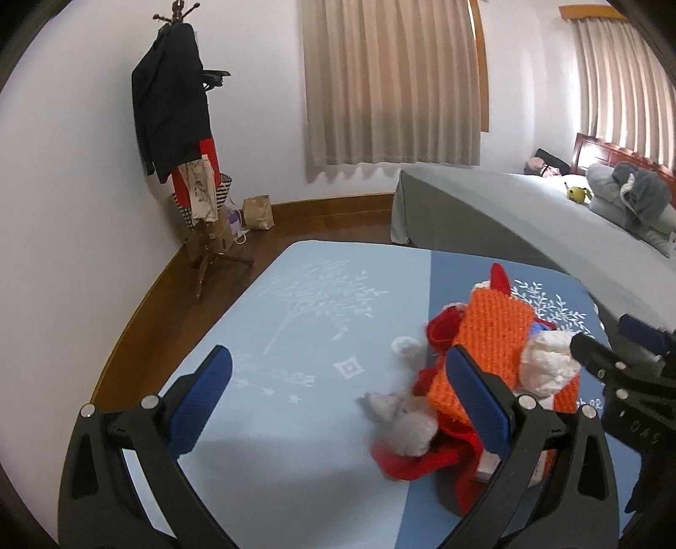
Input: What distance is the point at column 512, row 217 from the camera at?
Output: 79 centimeters
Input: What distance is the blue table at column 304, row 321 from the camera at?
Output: 33 centimeters
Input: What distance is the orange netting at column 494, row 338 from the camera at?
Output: 18 centimeters
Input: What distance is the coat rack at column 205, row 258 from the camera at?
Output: 135 centimeters
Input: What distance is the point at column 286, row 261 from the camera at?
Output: 47 centimeters
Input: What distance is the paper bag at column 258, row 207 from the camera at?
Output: 194 centimeters
